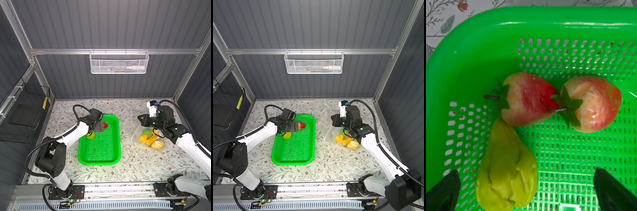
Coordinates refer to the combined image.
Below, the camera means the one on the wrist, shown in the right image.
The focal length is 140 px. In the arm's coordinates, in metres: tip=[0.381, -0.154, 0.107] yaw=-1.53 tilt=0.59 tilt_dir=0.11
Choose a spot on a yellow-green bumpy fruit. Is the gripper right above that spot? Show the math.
Yellow-green bumpy fruit: pixel (507, 173)
Spot straight below the gripper: (527, 157)
Gap right in the picture: about -0.018 m
Gap up in the picture: about -0.009 m
Picture right, in the arm's axes = (cos(yaw), sin(yaw)) = (cos(-1.53), sin(-1.53)) = (0.041, -0.999)
Picture up, in the arm's axes = (-sin(yaw), cos(yaw)) = (0.999, 0.041)
Move = gap right * picture right + gap up * picture up = -0.018 * (0.041, -0.999) + (-0.009) * (0.999, 0.041) = (-0.010, 0.018) m
Target = tip + move = (0.381, -0.154) + (-0.010, 0.018) = (0.371, -0.136) m
Distance to move = sqrt((-0.010)^2 + 0.018^2) = 0.021 m
Lined up (within 0.02 m)? 0.021 >= 0.02, so no
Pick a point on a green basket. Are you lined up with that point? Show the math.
Green basket: pixel (479, 39)
Spot straight below the gripper: (527, 157)
Gap right in the picture: about -0.036 m
Gap up in the picture: about 0.095 m
Picture right, in the arm's axes = (cos(yaw), sin(yaw)) = (cos(-1.53), sin(-1.53)) = (0.041, -0.999)
Picture up, in the arm's axes = (-sin(yaw), cos(yaw)) = (0.999, 0.041)
Move = gap right * picture right + gap up * picture up = -0.036 * (0.041, -0.999) + 0.095 * (0.999, 0.041) = (0.093, 0.040) m
Target = tip + move = (0.381, -0.154) + (0.093, 0.040) = (0.474, -0.114) m
Distance to move = sqrt(0.093^2 + 0.040^2) = 0.101 m
Lined up (within 0.02 m)? 0.101 >= 0.02, so no
